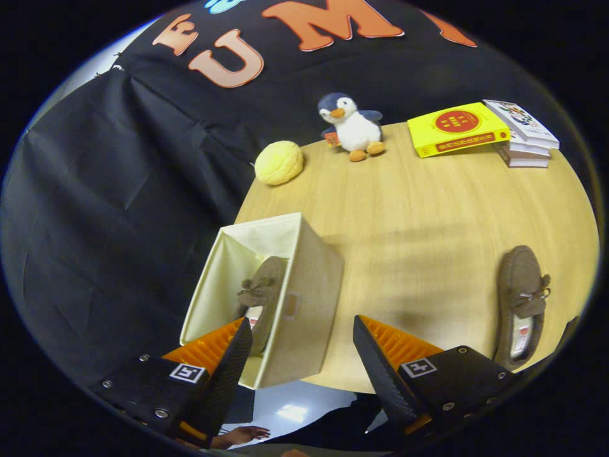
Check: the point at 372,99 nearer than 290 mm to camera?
Nope

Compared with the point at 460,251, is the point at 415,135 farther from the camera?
Yep

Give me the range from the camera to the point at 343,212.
Approximately 465 mm

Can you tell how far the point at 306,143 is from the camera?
Approximately 858 mm

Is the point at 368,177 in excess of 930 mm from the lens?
Nope

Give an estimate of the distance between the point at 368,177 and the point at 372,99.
Approximately 374 mm

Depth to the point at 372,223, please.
Approximately 410 mm

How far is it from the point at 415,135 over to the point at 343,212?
Approximately 306 mm

